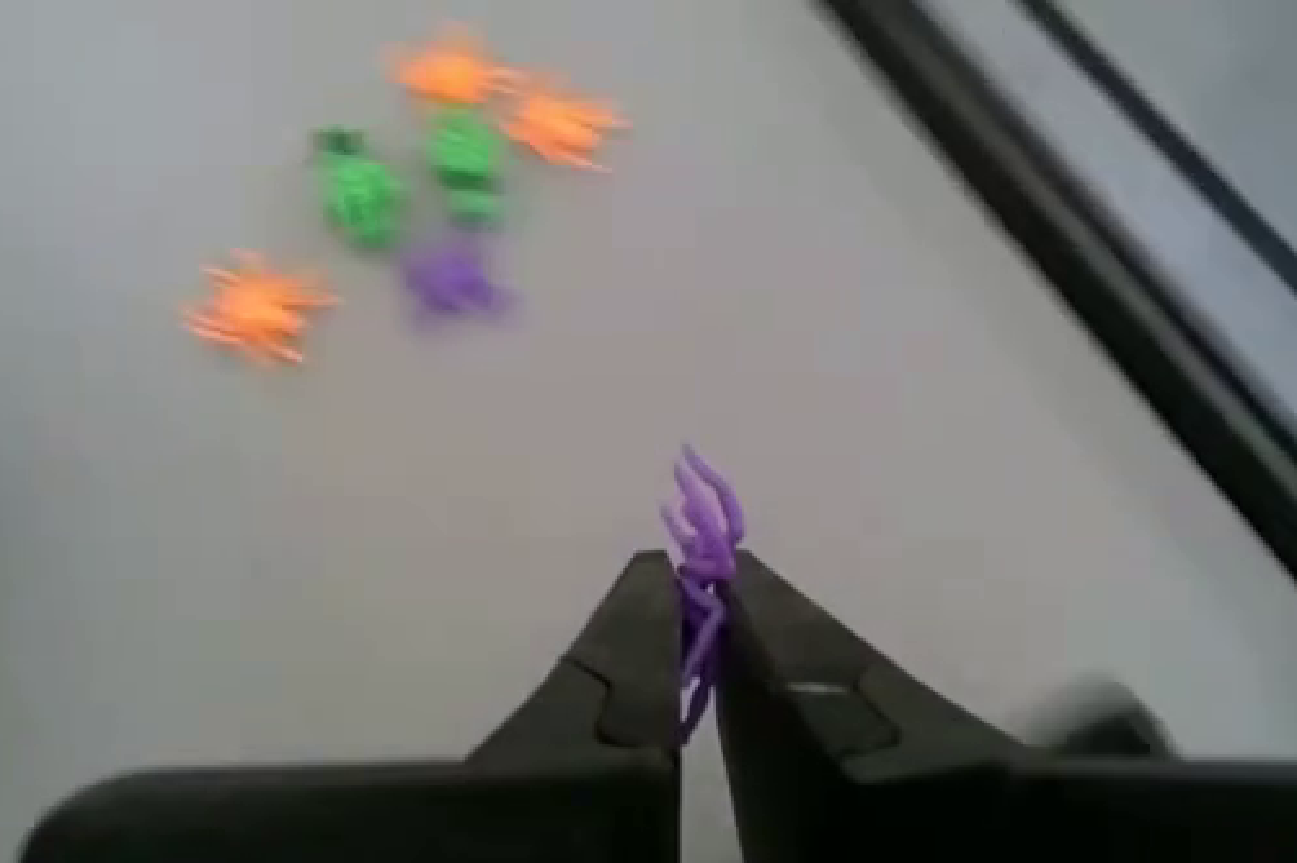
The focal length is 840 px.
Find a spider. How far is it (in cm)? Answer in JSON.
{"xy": [254, 321], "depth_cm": 20.8}
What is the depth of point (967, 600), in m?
0.209
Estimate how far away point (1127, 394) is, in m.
0.234
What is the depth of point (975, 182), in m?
0.248
